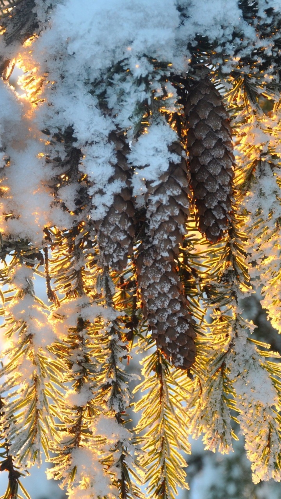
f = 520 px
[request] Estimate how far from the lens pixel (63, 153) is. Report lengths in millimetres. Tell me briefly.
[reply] Measured from the camera, pixel (63, 153) is 366 millimeters away.
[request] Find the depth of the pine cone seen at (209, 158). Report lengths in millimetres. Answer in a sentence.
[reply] The distance between the camera and the pine cone seen at (209, 158) comes out to 369 millimeters.
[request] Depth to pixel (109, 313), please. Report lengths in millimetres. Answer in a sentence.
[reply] Relative to the camera, pixel (109, 313) sits at a depth of 381 millimeters.
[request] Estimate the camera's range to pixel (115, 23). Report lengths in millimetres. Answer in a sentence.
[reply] Seen from the camera, pixel (115, 23) lies at a depth of 347 millimeters.
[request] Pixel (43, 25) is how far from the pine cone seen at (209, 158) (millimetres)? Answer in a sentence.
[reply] Measured in 3D, the distance from the pine cone seen at (209, 158) to pixel (43, 25) is 146 millimeters.
